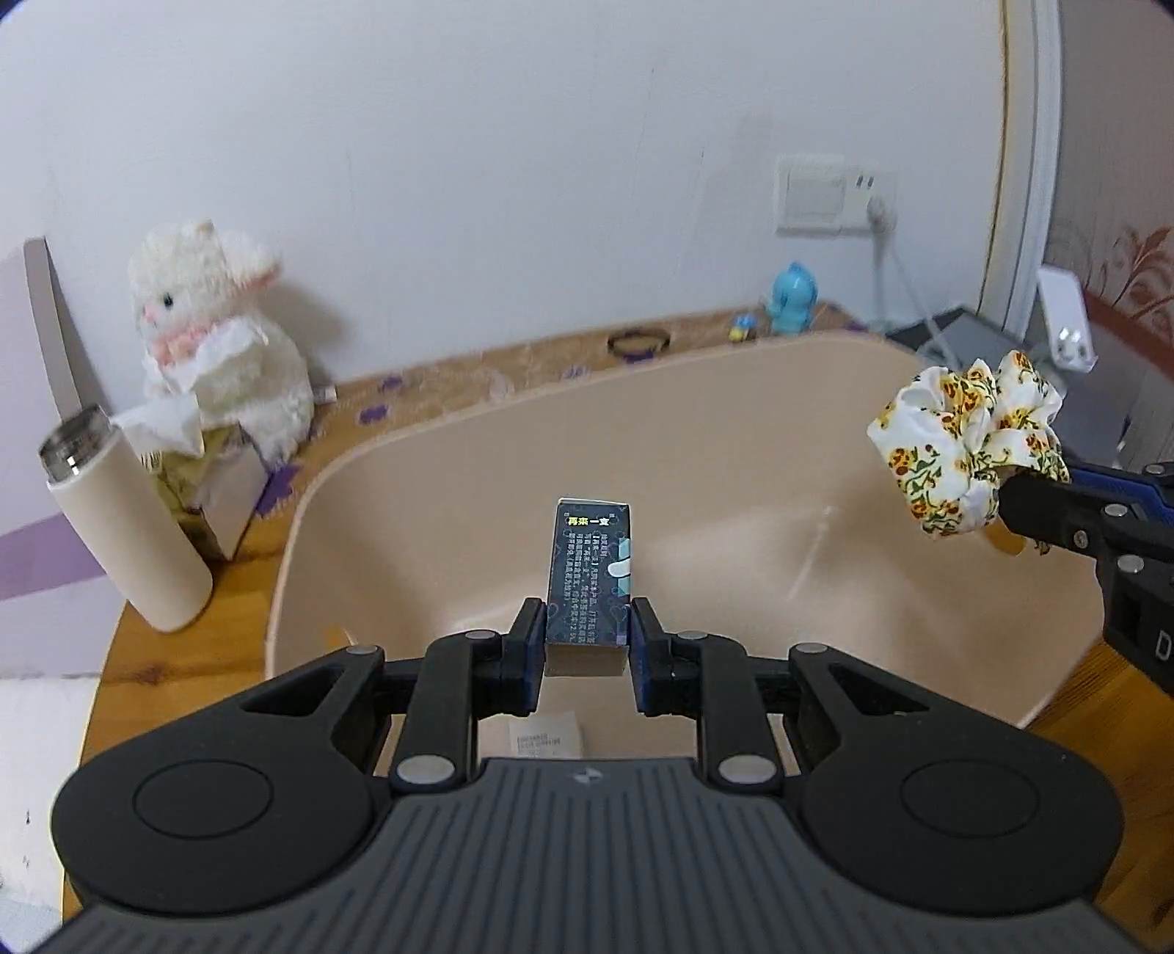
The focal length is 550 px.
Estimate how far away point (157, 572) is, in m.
0.27
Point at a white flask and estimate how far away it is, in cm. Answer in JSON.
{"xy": [156, 574], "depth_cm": 26.8}
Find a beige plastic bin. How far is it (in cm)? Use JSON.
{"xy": [772, 528], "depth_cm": 31.6}
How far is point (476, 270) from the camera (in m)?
0.50
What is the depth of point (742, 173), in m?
0.49
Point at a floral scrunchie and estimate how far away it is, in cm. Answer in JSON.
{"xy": [952, 435], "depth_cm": 12.0}
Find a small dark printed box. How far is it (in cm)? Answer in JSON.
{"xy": [588, 597], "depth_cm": 14.5}
